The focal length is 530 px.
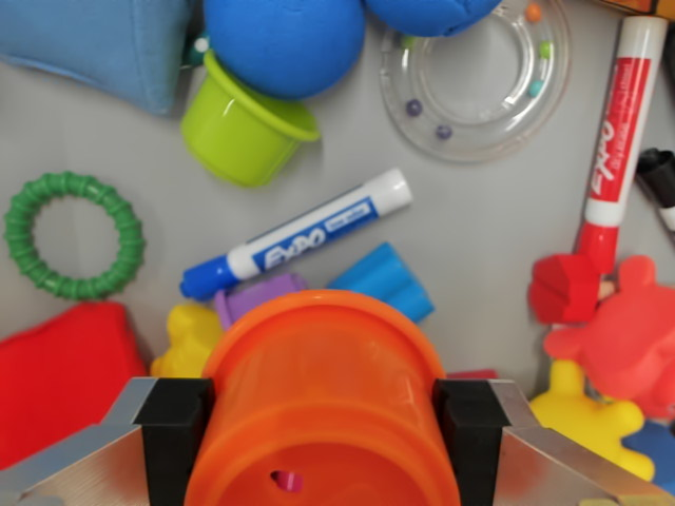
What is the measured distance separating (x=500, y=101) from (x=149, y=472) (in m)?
0.219

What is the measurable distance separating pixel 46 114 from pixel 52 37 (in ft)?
0.168

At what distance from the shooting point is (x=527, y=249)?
27.8cm

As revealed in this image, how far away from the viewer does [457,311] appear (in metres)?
0.287

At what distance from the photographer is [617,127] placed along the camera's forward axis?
247mm

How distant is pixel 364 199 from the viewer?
256 millimetres

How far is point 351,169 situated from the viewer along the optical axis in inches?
10.33

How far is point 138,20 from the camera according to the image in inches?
7.75

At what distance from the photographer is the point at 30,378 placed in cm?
24.7

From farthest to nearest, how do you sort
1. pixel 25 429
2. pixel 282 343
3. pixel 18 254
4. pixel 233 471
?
pixel 18 254, pixel 25 429, pixel 282 343, pixel 233 471

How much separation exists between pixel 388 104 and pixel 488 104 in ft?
0.156

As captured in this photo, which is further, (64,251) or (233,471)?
(64,251)

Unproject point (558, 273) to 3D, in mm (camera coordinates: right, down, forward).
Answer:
(103, 9, 258)

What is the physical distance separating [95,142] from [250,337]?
0.182 metres

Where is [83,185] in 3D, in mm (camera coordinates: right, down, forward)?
(-123, -33, 252)

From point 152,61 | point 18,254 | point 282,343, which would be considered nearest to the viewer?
point 282,343

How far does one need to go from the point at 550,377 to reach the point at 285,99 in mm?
188

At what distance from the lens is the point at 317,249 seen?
27.4 cm

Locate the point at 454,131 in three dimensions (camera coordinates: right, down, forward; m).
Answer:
(0.052, -0.059, 0.255)

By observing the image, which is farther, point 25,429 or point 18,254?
point 18,254

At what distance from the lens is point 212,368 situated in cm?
11.8

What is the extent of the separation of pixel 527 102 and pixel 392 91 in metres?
0.064
